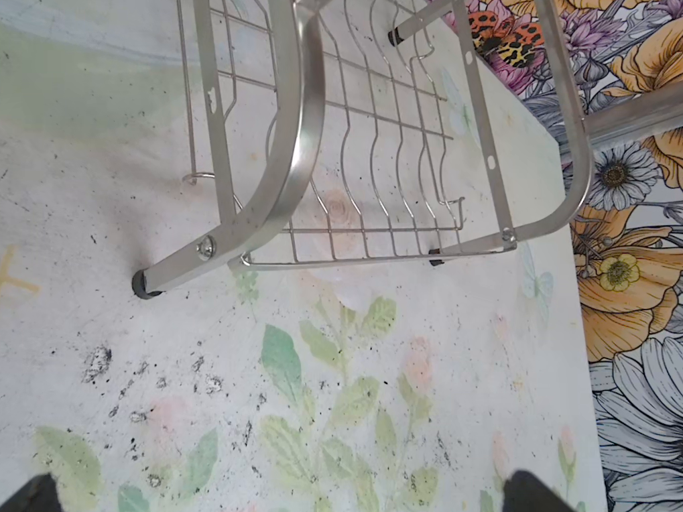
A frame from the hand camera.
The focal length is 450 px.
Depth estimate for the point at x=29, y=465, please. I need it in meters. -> 0.19 meters
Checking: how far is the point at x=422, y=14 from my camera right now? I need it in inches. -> 19 inches
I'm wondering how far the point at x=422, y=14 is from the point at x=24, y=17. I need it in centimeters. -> 37 centimeters
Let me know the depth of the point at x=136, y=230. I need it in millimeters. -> 244 millimeters
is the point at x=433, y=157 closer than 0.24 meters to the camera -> no
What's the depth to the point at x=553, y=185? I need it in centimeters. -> 80 centimeters
